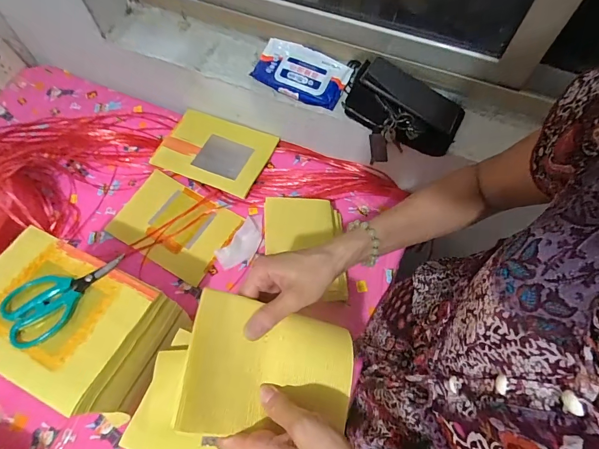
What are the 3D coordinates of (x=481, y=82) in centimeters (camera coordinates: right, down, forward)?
(29.4, -23.0, 57.9)

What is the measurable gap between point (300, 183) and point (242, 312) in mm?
426

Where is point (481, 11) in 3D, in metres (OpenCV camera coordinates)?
(0.271, -0.317, 0.533)

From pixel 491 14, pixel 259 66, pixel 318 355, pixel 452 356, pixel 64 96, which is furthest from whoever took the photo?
pixel 64 96

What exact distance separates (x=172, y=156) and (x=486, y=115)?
0.611 m

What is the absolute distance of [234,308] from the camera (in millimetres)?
333

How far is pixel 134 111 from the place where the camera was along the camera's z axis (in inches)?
32.15

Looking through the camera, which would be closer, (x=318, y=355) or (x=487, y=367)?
(x=487, y=367)

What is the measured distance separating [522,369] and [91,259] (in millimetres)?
496

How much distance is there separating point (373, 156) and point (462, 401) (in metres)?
0.430

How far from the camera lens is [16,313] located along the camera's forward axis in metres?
0.443

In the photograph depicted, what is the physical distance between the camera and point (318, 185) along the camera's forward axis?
72.1 cm

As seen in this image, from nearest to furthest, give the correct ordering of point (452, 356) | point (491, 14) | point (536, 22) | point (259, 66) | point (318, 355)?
point (452, 356), point (318, 355), point (536, 22), point (491, 14), point (259, 66)

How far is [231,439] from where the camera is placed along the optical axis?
0.300 meters

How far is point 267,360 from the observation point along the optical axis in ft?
1.115

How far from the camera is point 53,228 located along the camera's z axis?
0.694 m

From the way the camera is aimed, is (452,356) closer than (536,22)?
Yes

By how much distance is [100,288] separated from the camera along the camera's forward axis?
1.527 feet

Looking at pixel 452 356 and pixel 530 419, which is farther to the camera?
pixel 452 356

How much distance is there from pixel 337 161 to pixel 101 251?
49.7 cm

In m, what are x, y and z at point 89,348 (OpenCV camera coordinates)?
(-0.251, 0.149, 0.428)

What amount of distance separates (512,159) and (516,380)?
0.237m

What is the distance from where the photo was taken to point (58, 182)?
0.748 meters
